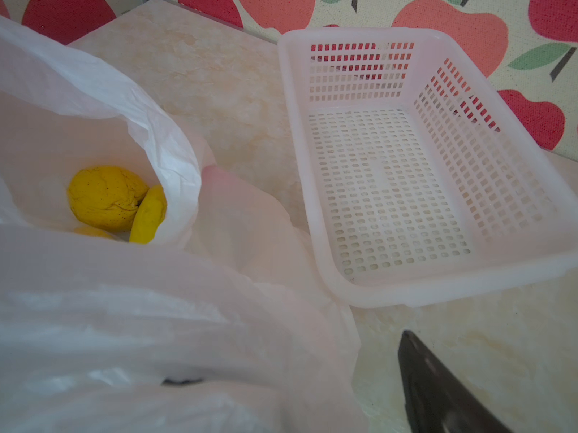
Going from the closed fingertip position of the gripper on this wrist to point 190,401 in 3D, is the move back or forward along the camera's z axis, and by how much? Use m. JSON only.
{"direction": "back", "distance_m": 0.019}

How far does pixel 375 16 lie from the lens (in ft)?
1.34

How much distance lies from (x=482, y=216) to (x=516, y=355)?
0.486 ft

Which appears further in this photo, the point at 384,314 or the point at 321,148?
the point at 321,148

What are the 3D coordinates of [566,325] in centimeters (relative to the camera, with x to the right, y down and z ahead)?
(32.5, 12.0, 26.3)

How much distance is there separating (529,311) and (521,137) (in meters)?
0.19

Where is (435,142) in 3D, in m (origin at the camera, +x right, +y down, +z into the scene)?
(0.230, -0.109, 0.360)

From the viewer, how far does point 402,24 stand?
0.40 meters

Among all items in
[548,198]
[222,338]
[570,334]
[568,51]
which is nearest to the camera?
[222,338]

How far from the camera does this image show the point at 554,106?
0.36 metres

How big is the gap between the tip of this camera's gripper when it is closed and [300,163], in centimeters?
16.5

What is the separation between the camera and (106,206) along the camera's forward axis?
258 mm

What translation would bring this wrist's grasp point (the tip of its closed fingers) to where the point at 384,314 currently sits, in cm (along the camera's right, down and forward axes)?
(10.2, 5.7, 17.4)

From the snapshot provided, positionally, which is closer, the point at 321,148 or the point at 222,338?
the point at 222,338

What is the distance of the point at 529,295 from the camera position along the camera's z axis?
27.8 cm

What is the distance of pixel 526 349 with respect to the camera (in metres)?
0.25

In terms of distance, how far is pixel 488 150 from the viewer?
0.930 ft

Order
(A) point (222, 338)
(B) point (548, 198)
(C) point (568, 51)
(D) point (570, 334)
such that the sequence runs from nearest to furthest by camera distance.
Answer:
(A) point (222, 338) < (B) point (548, 198) < (D) point (570, 334) < (C) point (568, 51)

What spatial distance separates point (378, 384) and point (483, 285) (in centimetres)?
13.8

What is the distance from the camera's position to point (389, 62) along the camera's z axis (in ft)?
1.20

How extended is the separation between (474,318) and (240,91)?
467 mm

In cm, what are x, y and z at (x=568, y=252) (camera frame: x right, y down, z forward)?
(24.1, 2.9, 19.1)

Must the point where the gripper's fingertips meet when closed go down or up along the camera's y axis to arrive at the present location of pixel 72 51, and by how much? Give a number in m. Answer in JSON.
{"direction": "up", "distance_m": 0.154}

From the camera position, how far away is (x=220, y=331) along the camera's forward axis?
0.09 metres

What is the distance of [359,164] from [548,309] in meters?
0.28

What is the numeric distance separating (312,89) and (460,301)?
0.35 meters
